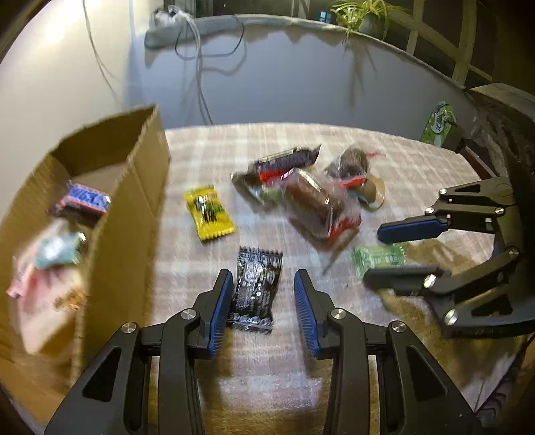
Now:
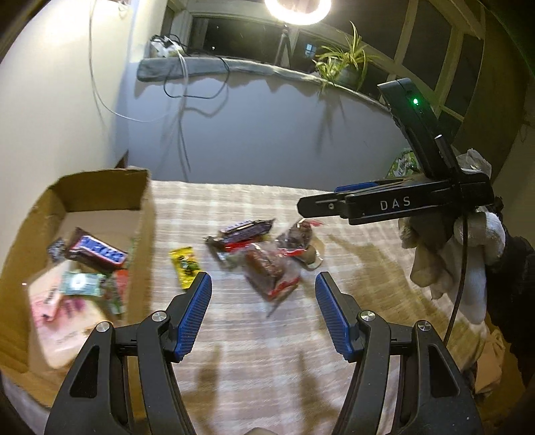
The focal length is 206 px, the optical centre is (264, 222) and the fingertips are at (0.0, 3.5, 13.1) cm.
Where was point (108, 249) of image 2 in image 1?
[101, 196]
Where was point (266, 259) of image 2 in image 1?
[317, 188]
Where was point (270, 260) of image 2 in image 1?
[323, 189]
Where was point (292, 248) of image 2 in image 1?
[348, 178]
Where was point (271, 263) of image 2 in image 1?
[325, 193]
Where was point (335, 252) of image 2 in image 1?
[396, 192]
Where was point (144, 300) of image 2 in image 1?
[147, 259]
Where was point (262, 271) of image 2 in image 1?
[314, 205]
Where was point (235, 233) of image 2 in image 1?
[271, 163]
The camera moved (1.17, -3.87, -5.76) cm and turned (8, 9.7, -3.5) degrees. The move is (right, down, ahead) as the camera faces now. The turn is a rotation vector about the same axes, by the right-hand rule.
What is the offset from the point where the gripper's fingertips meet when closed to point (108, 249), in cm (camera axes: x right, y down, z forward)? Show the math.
Same point in image 1: (101, 196)
Lens distortion: significant, but it mostly cancels in the depth
With the camera's turn undone = (101, 196) rotated by (-8, -9.7, 3.5) degrees = (39, 210)
Parallax in x = 39 - 108 = -69 px
Pixels from centre = 39 - 264 = -225 px
Depth = (focal length * move right - pixels from centre * move ahead) / parallax = (206 * 1.17 - (-225) * (-5.76)) / (-69) = (241.02 - 1296) / (-69) = -1054.98 / (-69) = 15.3 cm
Right of the camera ≈ -14.7 cm
Down from the camera ≈ 2.7 cm
Offset = (right, down, depth) - fingertips = (-14.7, 2.7, 15.3) - (0.0, 3.5, 13.1) = (-14.7, -0.8, 2.2) cm
Would the fingertips close on that exact spot? no
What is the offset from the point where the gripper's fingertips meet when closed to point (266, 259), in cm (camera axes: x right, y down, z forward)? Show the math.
Same point in image 1: (317, 188)
Lens distortion: small
With the camera's turn undone = (317, 188) rotated by (-8, -9.7, 3.5) degrees = (282, 220)
Parallax in y = 220 - 259 = -39 px
Pixels from centre = 220 - 222 = -2 px
Depth = (focal length * move down - pixels from centre * move ahead) / parallax = (206 * (-3.87) - (-2) * (-5.76)) / (-39) = (-797.22 - 11.52) / (-39) = -808.74 / (-39) = 20.7 cm
Right of the camera = (x - centre x) * depth / focal length = (266 - 264) * 20.7 / 206 = 0.2 cm
Down from the camera = (y - centre y) * depth / focal length = (259 - 222) * 20.7 / 206 = 3.7 cm
Offset = (right, down, depth) - fingertips = (0.2, 3.7, 20.7) - (0.0, 3.5, 13.1) = (0.2, 0.2, 7.6) cm
Would the fingertips close on that exact spot? no
